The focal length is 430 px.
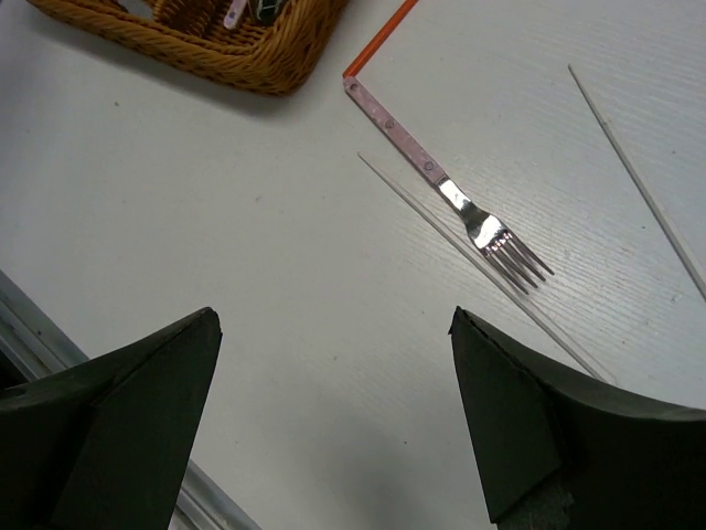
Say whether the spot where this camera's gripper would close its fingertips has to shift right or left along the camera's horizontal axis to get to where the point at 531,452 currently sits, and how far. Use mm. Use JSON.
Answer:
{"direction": "right", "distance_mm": 41}

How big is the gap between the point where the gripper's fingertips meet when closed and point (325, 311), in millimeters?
174

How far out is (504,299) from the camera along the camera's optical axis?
0.285 meters

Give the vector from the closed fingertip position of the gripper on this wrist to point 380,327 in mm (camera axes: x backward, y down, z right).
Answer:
(-159, 23, 25)

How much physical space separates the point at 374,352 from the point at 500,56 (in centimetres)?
23.2

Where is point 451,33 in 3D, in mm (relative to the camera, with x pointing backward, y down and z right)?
(-325, -181, 75)

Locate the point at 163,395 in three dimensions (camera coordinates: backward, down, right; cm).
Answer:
(-10.5, 3.0, -4.6)

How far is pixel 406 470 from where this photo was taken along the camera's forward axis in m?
0.288

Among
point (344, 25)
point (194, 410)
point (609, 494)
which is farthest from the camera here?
point (344, 25)

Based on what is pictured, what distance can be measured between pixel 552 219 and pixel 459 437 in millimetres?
156

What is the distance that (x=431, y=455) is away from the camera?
28.4cm

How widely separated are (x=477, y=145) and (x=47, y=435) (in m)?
0.299

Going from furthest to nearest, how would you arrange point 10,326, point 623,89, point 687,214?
point 10,326
point 623,89
point 687,214

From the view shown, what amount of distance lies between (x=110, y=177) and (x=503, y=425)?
1.412ft

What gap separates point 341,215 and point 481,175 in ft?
0.348

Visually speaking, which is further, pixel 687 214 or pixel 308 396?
pixel 308 396

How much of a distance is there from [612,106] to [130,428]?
12.73 inches

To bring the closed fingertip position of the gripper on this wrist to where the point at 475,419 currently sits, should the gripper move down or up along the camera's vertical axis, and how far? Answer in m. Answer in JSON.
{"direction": "down", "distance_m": 0.025}

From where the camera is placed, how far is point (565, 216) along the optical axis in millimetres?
281

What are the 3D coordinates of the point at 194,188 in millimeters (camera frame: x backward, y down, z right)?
(-378, -73, -139)

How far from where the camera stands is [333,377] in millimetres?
313

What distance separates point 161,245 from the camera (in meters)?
0.380

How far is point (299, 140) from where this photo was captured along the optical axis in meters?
0.352

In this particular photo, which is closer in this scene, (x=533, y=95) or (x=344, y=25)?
(x=533, y=95)

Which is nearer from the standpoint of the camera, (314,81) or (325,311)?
(325,311)

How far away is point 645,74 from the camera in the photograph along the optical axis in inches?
10.97

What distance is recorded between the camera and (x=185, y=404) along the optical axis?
119 mm
